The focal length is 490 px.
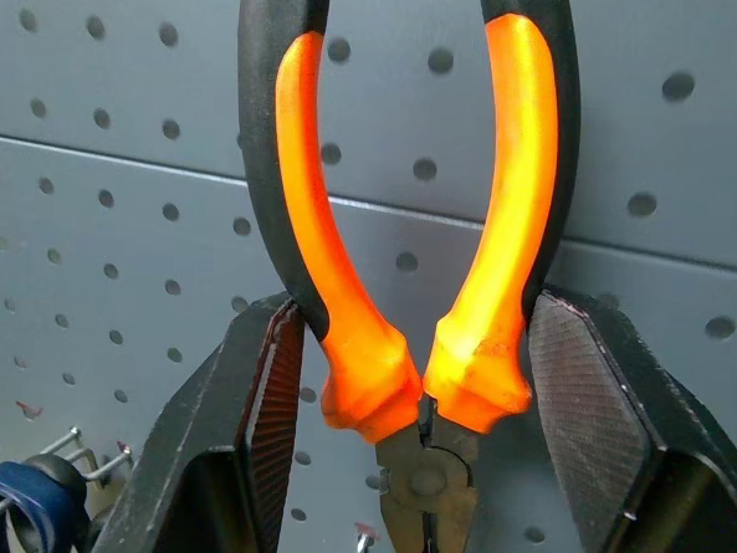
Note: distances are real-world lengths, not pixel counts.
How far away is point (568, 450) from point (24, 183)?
0.646ft

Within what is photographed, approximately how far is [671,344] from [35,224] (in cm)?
21.6

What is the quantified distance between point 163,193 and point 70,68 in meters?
0.05

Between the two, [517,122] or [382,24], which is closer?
[517,122]

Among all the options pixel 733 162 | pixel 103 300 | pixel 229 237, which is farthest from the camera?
pixel 103 300

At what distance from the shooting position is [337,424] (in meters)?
0.09

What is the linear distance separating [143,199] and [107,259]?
0.099 ft

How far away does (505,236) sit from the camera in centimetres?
8.2

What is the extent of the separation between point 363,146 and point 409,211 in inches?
0.89

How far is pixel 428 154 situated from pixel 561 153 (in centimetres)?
5.9

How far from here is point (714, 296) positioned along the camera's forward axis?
123 mm

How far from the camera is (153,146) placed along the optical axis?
0.513 feet

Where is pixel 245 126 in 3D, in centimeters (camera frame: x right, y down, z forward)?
(-1.9, -2.4, 7.6)

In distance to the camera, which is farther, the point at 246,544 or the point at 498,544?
the point at 498,544

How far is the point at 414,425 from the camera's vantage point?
9.6 centimetres

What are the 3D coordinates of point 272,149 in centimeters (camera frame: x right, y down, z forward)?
(-1.5, -2.0, 7.6)

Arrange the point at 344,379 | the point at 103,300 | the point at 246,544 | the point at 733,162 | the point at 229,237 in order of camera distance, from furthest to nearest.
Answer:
the point at 103,300
the point at 229,237
the point at 733,162
the point at 344,379
the point at 246,544

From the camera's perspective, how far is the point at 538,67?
2.89 inches

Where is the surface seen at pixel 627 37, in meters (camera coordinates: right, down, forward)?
(0.060, -0.055, 0.112)

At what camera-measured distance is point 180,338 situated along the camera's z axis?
17.7 centimetres

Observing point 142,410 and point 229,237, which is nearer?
point 229,237

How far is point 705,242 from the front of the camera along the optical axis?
120 mm

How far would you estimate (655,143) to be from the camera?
0.12 m
